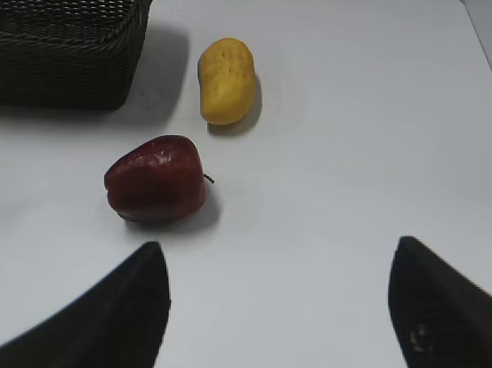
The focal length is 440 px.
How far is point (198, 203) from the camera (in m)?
0.378
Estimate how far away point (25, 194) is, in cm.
40.1
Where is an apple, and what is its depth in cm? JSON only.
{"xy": [157, 179], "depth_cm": 34.8}
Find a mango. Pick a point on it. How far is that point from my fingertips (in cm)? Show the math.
Where the fingertips would meet: pixel (282, 277), depth ≈ 12.1 cm
Mango: pixel (226, 80), depth ≈ 44.5 cm
Forward = object depth - fingertip depth = 44.5 - 12.1 = 32.4 cm
Right of the fingertips ≈ -6.0 cm
Down from the fingertips ≈ -13.3 cm
Straight-line distance = sqrt(forward^2 + right^2 + down^2) = sqrt(32.4^2 + (-6.0)^2 + (-13.3)^2) = 35.5 cm
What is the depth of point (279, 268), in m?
0.373
